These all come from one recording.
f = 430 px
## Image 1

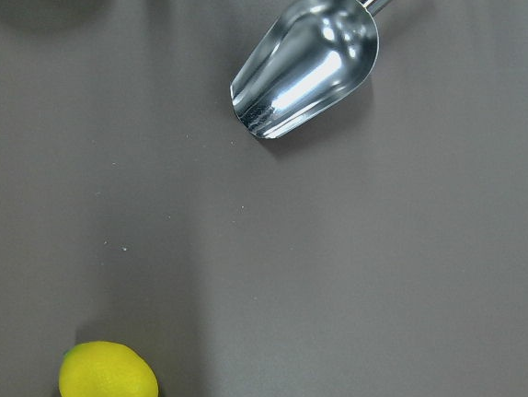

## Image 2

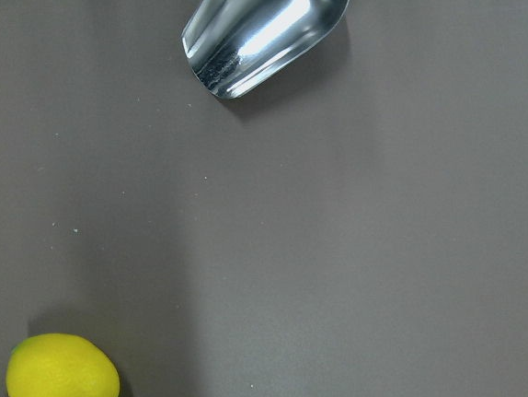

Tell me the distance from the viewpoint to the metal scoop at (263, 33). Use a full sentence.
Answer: The metal scoop at (263, 33) is at a depth of 33.6 cm.
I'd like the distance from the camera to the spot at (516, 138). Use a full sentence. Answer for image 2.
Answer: The photo places the spot at (516, 138) at a depth of 35.1 cm.
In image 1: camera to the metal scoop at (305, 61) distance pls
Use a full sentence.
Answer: The metal scoop at (305, 61) appears at a camera distance of 38.9 cm.
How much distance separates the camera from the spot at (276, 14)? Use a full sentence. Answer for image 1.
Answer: The camera sees the spot at (276, 14) at a depth of 41.8 cm.
